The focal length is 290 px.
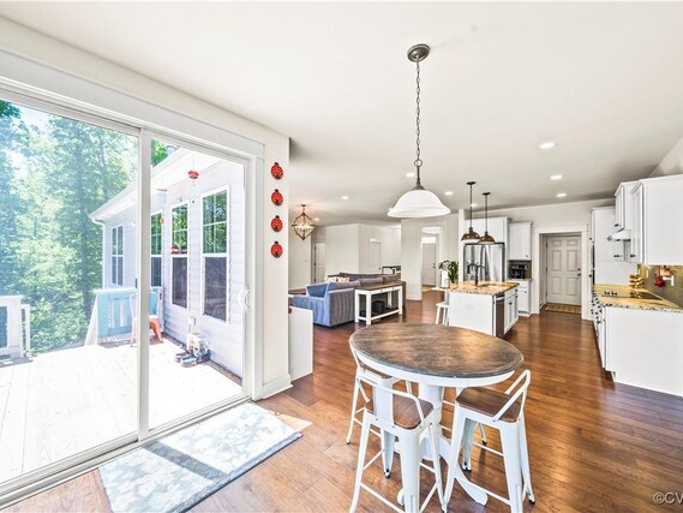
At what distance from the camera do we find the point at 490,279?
22.6 ft

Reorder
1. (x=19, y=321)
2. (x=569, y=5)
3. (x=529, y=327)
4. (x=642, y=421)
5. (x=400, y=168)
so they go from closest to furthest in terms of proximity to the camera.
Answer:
1. (x=569, y=5)
2. (x=19, y=321)
3. (x=642, y=421)
4. (x=400, y=168)
5. (x=529, y=327)

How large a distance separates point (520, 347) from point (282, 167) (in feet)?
14.2

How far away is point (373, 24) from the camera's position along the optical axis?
154cm

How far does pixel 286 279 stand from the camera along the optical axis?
3024 millimetres

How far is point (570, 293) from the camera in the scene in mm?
7778

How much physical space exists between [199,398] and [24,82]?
2579 millimetres

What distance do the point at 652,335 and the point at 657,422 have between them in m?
0.99

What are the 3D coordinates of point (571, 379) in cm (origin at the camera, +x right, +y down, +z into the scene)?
(262, 139, 325)

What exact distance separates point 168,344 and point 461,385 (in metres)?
2.98

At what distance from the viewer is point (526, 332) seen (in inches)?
205

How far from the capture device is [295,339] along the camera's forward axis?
129 inches

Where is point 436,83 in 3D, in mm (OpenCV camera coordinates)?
(683, -1244, 2071)

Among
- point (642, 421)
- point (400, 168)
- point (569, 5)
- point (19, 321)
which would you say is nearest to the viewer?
point (569, 5)

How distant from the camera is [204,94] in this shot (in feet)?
7.44

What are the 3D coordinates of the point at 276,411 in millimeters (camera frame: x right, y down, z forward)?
(-580, 1387, 2590)

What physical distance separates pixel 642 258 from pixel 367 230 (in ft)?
25.9

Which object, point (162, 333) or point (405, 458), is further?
point (162, 333)

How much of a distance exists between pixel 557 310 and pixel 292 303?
6.51 meters

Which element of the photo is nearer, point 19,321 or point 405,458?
point 405,458

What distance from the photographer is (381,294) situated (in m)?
6.87

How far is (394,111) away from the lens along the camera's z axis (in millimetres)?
2482

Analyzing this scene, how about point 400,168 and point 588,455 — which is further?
point 400,168
